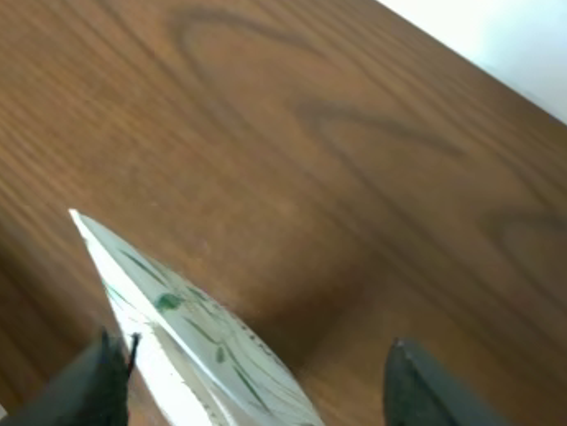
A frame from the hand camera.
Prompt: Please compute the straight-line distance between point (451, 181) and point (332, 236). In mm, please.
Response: 84 mm

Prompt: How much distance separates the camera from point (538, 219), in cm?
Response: 33.3 cm

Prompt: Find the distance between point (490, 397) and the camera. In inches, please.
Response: 11.7 in

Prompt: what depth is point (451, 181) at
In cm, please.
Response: 33.3 cm

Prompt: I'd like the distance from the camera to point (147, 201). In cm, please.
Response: 30.7 cm

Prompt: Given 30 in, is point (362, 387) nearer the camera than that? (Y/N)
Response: Y

